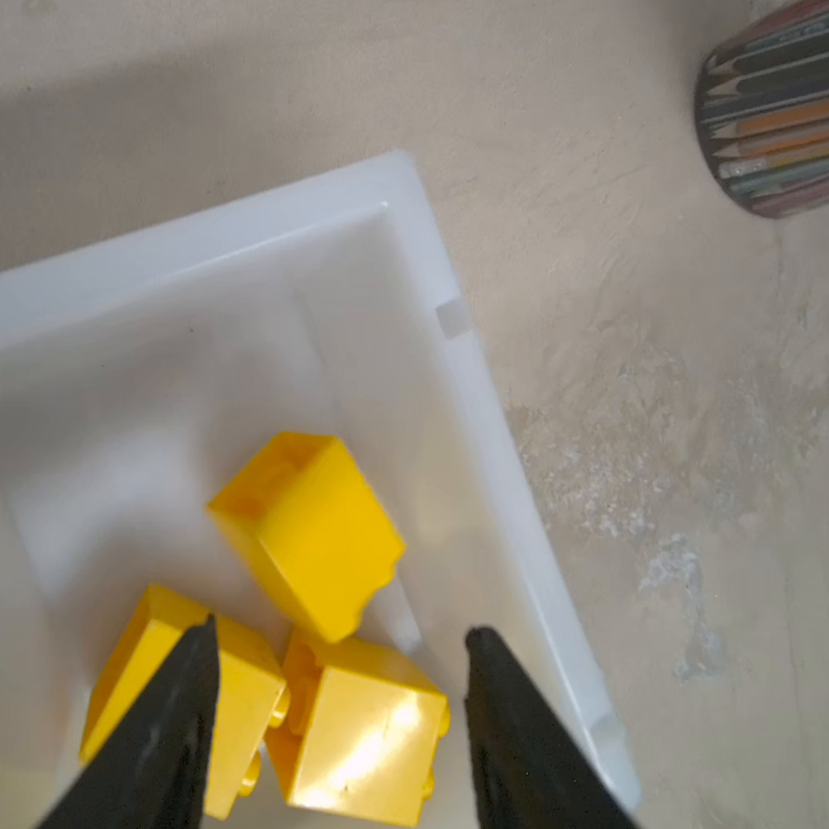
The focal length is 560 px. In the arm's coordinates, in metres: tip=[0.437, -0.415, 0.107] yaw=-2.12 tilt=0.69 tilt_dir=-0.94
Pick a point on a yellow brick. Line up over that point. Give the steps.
Yellow brick: pixel (298, 513)
Where the gripper would land: (285, 597)
Error right in the image ≈ 0.002 m
Error up in the image ≈ 0.019 m
Image right, in the arm's axes = (cos(yaw), sin(yaw)) = (cos(-2.12), sin(-2.12)) = (-0.522, -0.853)
Image up, in the arm's axes = (-sin(yaw), cos(yaw)) = (0.853, -0.522)
Move = error right * image right + error up * image up = 0.002 * (-0.522, -0.853) + 0.019 * (0.853, -0.522) = (0.015, -0.012) m
Goal = tip + move = (0.437, -0.415) + (0.015, -0.012) = (0.452, -0.427) m
Distance to move = sqrt(0.015^2 + (-0.012)^2) = 0.019 m
Lined up before the move (within 0.02 m)? 0.019 < 0.02, so yes
